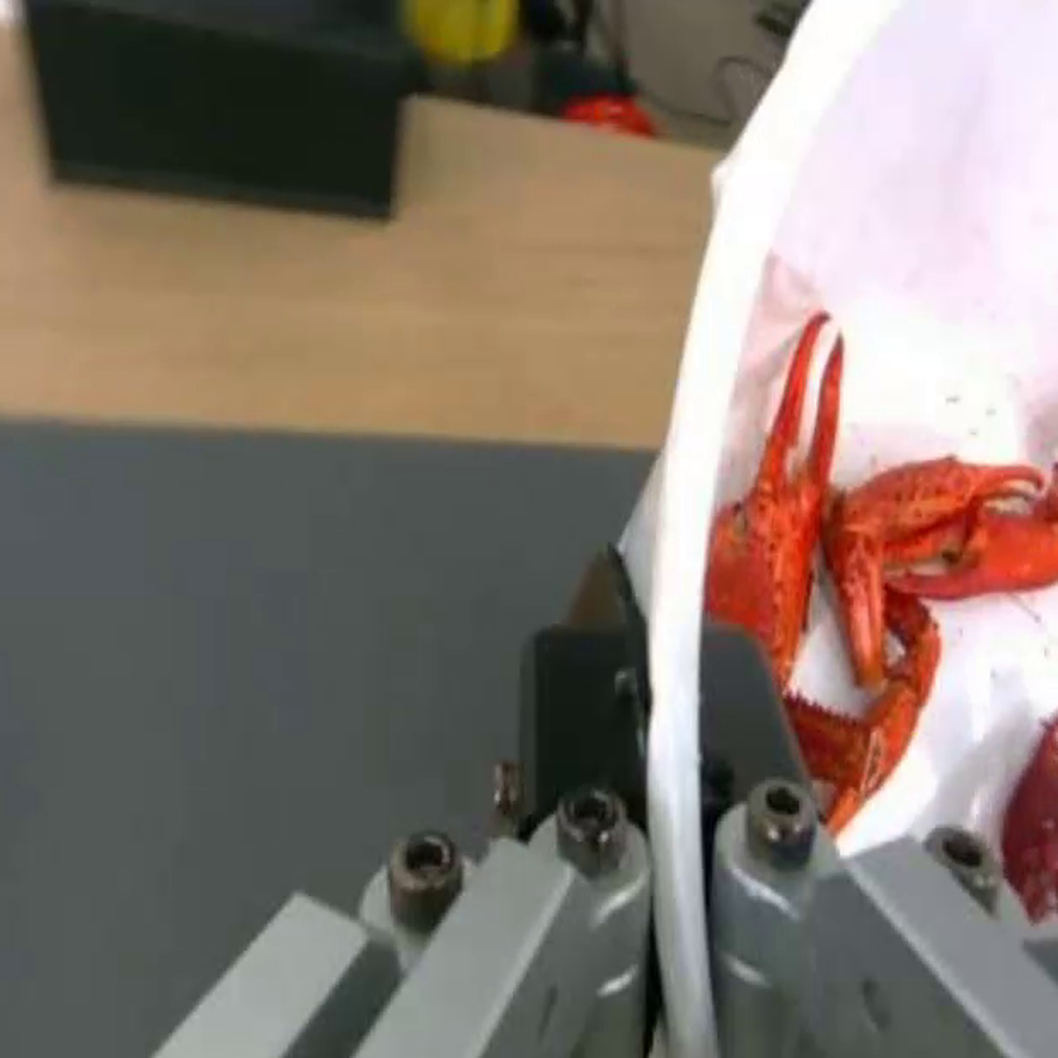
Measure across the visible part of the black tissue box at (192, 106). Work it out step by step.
Real size ≈ 19.1 cm
Edge pixels: (41, 106), (399, 106)
Size in the image = 399 − 41 = 358 px
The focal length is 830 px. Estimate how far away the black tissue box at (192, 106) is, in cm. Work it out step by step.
Depth = focal length × real size / size in the image = 830 × 19.1 / 358 = 44.3 cm
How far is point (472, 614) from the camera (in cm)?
43.7
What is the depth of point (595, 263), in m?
0.603
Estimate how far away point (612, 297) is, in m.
0.591
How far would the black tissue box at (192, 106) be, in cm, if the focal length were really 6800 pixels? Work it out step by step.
Depth = focal length × real size / size in the image = 6800 × 19.1 / 358 = 362.8 cm
